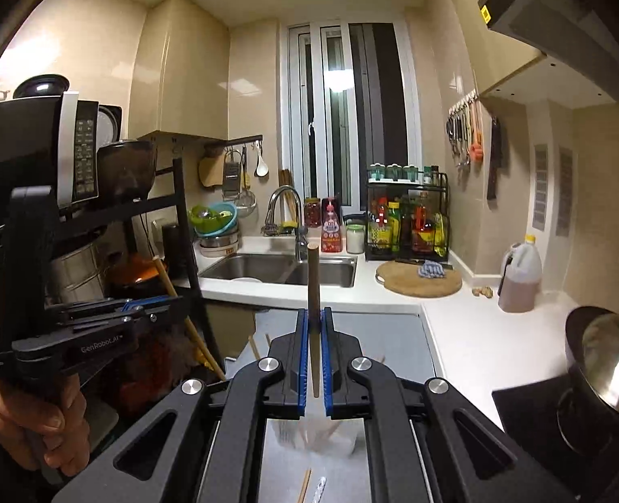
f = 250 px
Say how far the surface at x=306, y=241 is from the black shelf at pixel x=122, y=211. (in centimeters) approx. 84.0 centimetres
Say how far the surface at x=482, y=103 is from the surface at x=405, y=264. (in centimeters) approx. 72.1 centimetres
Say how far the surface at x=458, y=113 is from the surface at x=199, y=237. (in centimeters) approx. 139.0 centimetres
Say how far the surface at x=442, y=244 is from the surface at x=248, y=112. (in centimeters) approx. 123.5 centimetres
